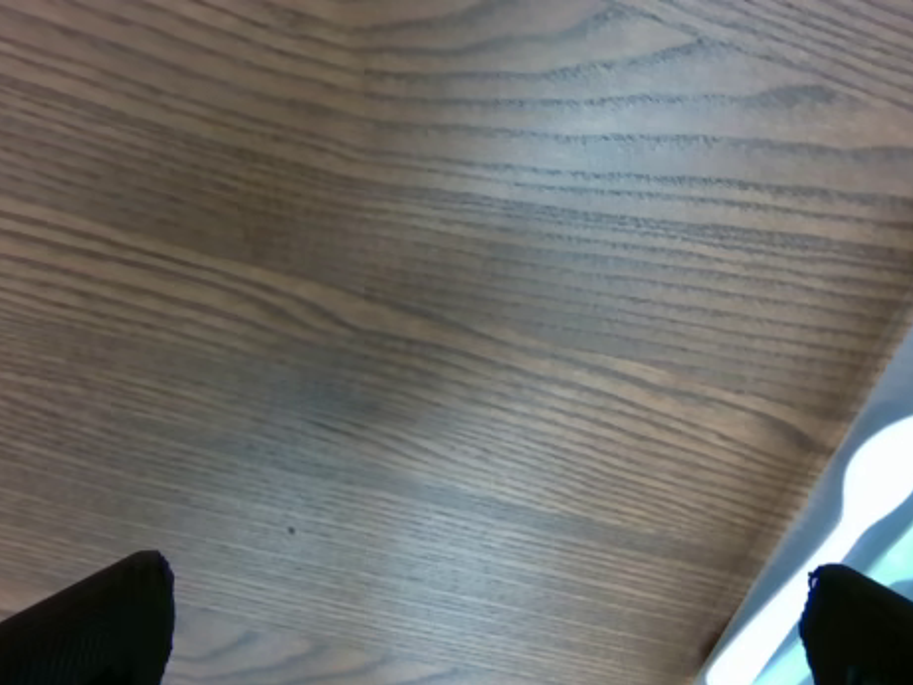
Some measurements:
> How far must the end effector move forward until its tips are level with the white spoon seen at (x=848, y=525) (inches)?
6.1
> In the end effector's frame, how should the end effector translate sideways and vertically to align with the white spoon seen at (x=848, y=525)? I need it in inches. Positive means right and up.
(6.3, -4.8)
